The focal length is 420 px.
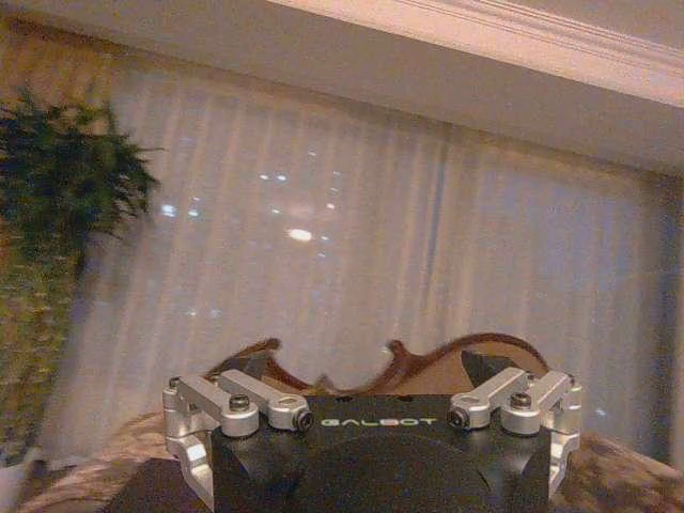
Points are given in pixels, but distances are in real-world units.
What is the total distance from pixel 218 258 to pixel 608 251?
260.8 cm

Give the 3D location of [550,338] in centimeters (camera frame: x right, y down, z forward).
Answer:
(136.4, 50.1, 275.2)

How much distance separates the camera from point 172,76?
100.69 inches

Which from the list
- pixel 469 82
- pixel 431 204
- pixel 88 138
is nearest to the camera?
pixel 88 138

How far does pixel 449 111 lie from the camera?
96.98 inches

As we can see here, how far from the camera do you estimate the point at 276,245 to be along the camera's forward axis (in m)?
2.540

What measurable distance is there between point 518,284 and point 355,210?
3.905 feet

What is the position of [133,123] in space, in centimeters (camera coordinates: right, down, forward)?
(-125.1, -82.5, 249.2)

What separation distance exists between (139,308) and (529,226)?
8.238 feet

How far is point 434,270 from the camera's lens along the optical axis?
270.2cm

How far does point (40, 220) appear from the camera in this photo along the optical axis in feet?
5.275

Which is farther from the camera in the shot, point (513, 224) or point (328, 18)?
point (513, 224)

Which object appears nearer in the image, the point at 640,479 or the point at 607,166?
the point at 640,479

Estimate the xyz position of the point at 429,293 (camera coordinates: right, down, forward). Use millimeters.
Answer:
(543, 199, 2669)

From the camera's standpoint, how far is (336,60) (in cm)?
211.3

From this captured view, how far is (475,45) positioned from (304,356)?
1846mm

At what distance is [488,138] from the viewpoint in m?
2.878

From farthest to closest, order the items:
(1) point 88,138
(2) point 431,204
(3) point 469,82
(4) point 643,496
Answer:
(2) point 431,204, (3) point 469,82, (1) point 88,138, (4) point 643,496

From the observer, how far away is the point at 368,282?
2.600 meters

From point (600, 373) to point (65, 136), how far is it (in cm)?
323.5

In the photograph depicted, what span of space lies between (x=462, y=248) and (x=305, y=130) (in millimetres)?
1257

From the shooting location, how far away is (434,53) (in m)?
1.899

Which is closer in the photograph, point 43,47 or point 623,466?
point 623,466
